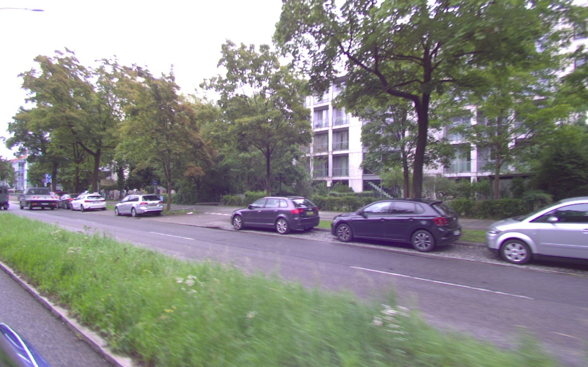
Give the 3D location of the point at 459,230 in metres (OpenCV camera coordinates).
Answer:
(4.65, 1.27, 9.40)

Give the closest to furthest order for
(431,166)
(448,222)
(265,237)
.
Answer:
(448,222), (265,237), (431,166)

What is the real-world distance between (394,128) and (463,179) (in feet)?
45.0

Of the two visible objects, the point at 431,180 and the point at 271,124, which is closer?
the point at 271,124

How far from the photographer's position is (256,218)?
13555mm

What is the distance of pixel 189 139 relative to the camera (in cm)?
2372

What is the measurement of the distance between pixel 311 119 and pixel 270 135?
11.3 feet

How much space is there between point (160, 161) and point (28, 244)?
1615 centimetres

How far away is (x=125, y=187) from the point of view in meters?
56.7

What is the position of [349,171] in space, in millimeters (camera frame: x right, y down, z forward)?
(6566, -1377, 39676)

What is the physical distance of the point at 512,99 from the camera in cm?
1301

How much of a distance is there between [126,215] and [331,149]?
25.7m

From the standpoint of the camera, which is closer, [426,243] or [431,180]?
[426,243]

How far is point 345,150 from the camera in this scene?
132 feet

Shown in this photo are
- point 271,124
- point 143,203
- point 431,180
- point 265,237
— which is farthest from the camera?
point 431,180

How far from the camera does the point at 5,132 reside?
1668 inches

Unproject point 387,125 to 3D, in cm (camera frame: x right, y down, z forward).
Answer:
(670, -401, 2405)

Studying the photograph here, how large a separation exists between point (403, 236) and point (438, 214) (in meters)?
1.13

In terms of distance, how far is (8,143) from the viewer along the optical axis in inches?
1549

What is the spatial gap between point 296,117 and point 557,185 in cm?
1409

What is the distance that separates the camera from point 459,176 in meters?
31.7

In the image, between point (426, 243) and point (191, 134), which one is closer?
point (426, 243)

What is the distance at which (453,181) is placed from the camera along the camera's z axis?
27321mm
